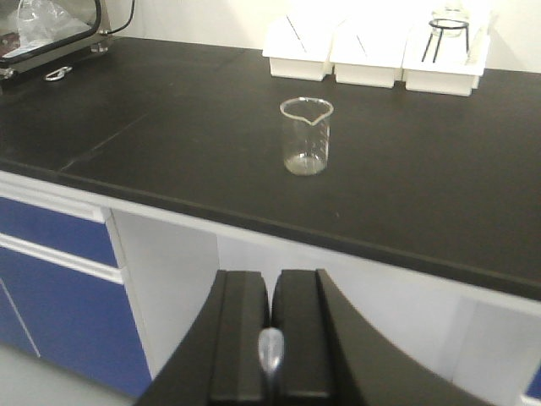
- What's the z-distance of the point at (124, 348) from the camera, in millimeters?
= 934
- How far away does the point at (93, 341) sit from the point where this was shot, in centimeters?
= 97
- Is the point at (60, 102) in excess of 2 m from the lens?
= No
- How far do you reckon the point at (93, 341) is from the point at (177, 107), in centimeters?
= 57
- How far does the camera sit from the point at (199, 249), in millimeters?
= 1030
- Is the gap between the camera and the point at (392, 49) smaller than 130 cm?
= Yes
